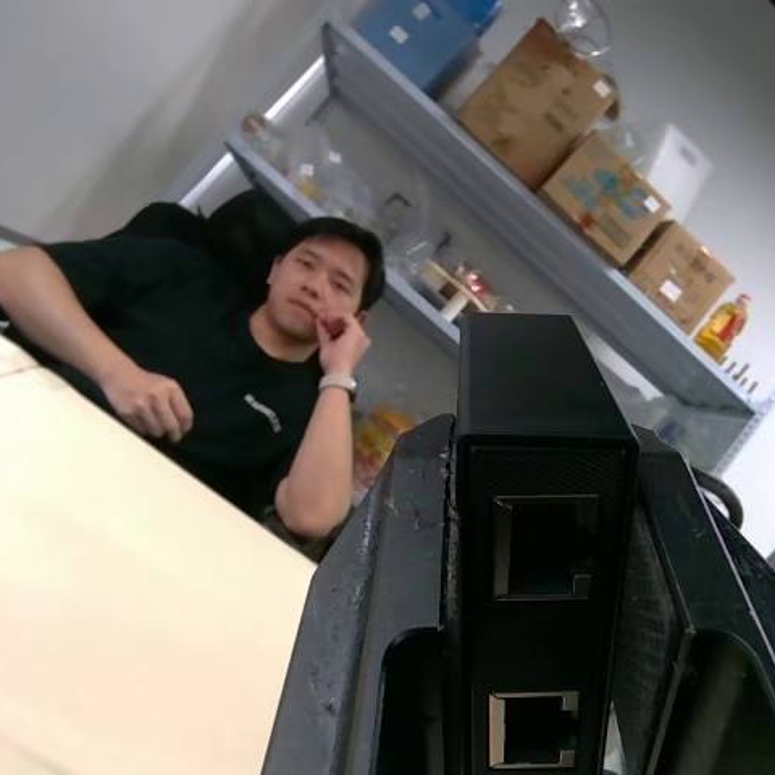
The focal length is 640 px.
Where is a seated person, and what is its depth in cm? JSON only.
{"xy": [251, 370], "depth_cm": 109.3}
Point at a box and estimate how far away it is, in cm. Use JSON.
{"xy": [544, 404], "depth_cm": 8.0}
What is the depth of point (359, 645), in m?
0.06
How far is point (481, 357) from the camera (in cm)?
9.3
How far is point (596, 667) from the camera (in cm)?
7.9
